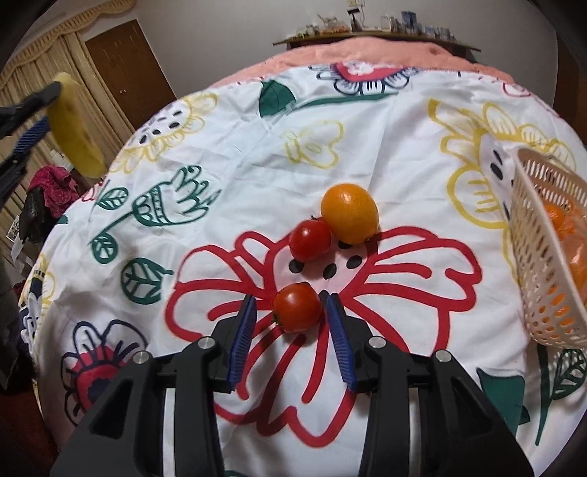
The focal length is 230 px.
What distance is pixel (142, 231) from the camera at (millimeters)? 201 mm.
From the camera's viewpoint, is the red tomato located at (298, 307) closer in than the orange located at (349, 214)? Yes.
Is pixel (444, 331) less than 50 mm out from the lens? No.
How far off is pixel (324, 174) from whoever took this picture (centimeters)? 18.7 cm.
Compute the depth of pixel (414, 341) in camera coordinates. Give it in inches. 3.8 in.
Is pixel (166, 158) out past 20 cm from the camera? Yes.
